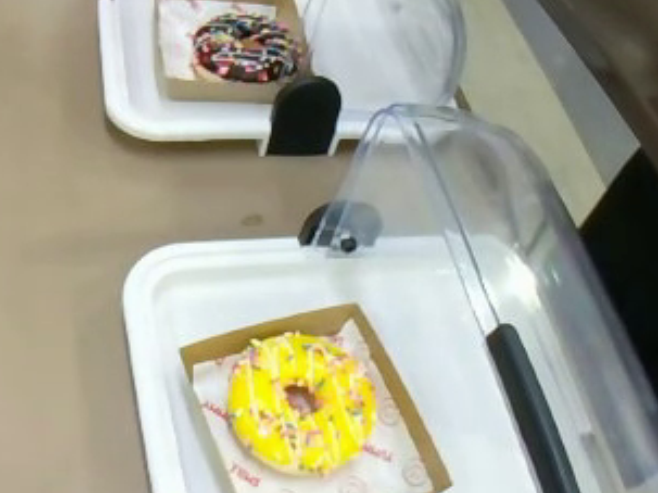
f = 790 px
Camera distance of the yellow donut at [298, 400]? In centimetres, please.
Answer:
About 47.5 cm.
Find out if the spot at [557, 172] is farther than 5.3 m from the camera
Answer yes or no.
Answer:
No.
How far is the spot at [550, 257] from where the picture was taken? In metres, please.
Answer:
About 0.408 m.
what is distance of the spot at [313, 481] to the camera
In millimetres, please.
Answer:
About 466 mm.
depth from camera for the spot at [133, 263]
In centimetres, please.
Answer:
About 54.5 cm.
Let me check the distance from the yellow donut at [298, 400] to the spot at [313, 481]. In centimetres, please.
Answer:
About 5.0 cm.
